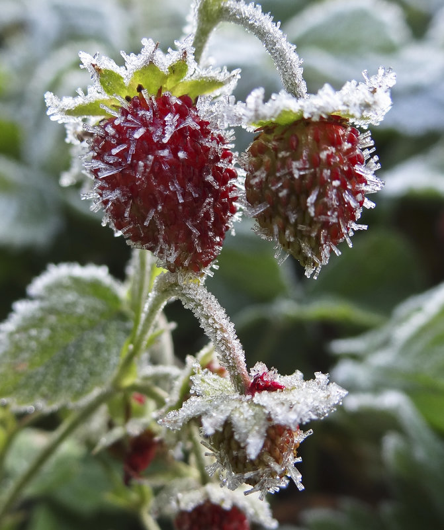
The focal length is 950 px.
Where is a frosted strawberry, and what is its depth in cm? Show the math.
Pixel: (156, 150)
Edges: (122, 53), (198, 271)
Apparent span = sqrt((198 - 122)^2 + (271 - 53)^2) = 231 px
Physical span ≈ 2.0 cm
Distance = focal length * physical span / apparent span = 950 * 2.0 / 231 = 8.2 cm
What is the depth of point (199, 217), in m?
0.081
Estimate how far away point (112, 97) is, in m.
0.085
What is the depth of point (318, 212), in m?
0.079
